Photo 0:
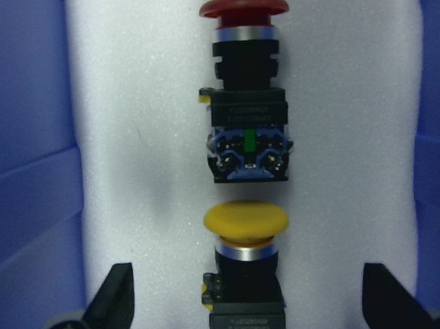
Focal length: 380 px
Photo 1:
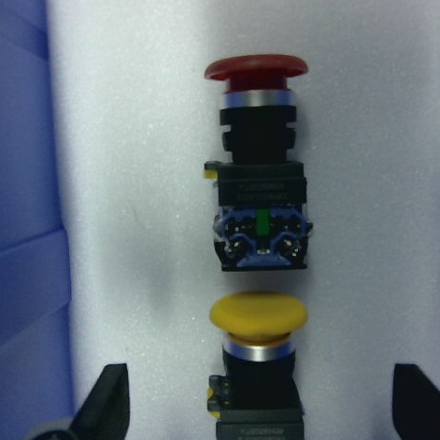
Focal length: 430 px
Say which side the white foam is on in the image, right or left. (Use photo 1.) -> left
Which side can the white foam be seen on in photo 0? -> left
